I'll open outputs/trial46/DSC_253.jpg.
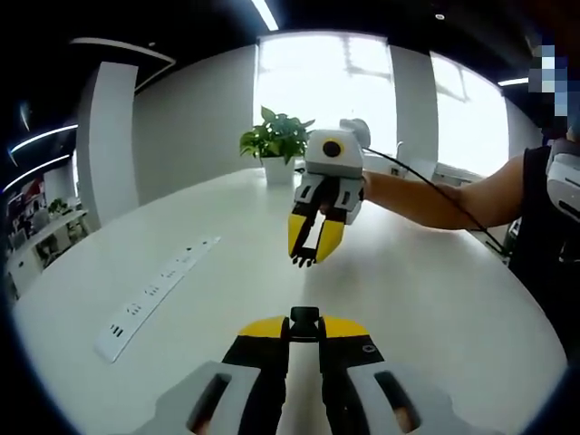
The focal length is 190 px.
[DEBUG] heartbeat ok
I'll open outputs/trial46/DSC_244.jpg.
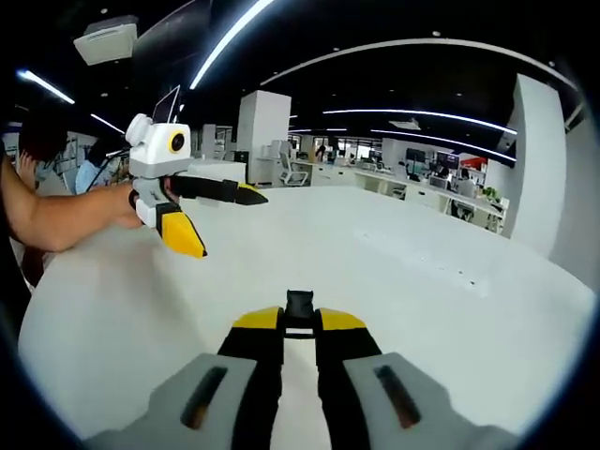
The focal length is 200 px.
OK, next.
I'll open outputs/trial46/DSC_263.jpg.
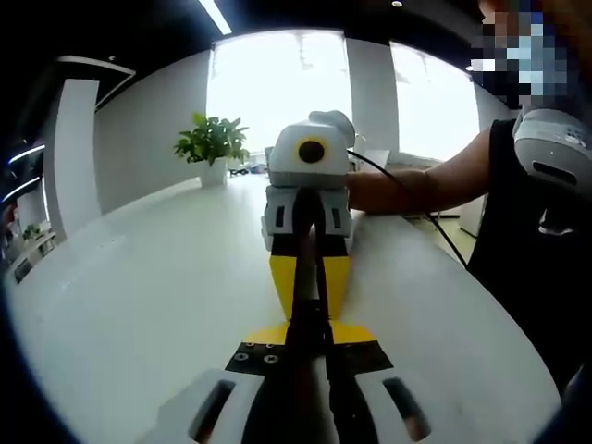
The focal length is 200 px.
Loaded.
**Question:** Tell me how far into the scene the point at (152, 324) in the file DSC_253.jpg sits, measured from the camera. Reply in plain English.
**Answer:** 15.0 centimetres, roughly.

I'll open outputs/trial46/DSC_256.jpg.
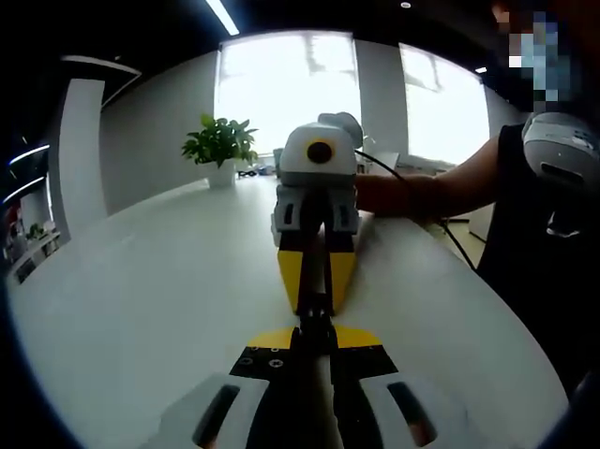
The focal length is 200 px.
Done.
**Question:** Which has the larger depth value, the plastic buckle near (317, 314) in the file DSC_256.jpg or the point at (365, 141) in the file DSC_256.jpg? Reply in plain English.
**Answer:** The point at (365, 141) in the file DSC_256.jpg is more distant.

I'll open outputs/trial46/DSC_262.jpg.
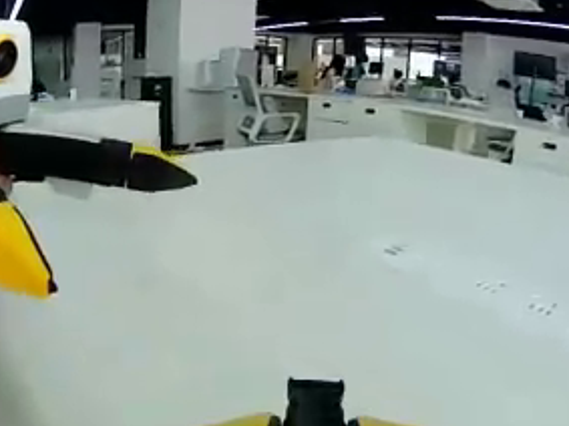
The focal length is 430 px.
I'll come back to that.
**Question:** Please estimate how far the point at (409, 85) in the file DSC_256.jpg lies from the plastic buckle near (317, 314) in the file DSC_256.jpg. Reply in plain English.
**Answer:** Close to 283.6 centimetres.

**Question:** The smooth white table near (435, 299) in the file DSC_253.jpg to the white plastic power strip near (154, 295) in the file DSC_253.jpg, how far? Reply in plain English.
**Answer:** Around 36.6 centimetres, point to point.

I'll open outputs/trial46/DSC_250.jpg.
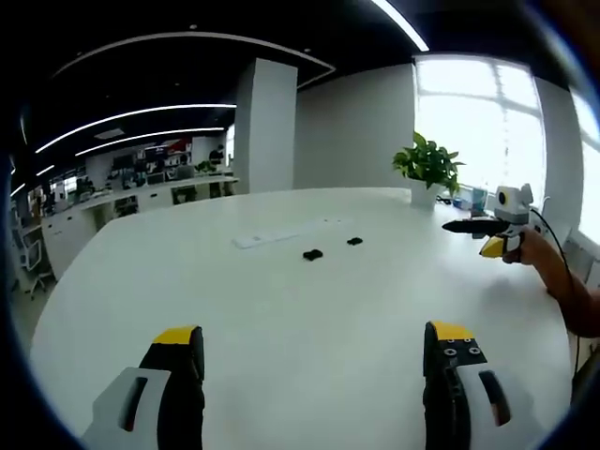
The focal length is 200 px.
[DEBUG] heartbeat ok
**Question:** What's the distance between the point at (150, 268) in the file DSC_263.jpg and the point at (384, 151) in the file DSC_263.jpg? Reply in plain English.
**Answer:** Looks like 162.4 centimetres.

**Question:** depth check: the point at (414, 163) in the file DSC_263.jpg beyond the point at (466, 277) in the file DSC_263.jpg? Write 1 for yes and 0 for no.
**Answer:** 1

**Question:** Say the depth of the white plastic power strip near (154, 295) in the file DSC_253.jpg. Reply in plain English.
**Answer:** About 19.4 centimetres.

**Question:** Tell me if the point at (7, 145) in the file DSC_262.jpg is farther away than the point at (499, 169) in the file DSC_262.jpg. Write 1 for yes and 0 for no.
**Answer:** 0

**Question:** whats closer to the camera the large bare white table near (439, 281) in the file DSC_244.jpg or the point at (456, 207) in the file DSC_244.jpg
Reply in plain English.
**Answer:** The large bare white table near (439, 281) in the file DSC_244.jpg is in front.

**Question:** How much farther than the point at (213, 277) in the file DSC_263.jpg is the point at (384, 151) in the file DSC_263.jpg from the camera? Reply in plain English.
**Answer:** Something like 120.3 centimetres.

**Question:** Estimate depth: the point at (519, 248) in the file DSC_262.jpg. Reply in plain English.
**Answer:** Roughly 33.5 centimetres.

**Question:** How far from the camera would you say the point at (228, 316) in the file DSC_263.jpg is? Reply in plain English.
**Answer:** Approximately 14.1 centimetres.

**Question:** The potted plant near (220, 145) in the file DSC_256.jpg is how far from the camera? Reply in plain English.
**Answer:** 72.2 centimetres or so.

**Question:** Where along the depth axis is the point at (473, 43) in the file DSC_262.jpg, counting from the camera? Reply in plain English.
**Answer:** Roughly 437.4 centimetres from the viewpoint.

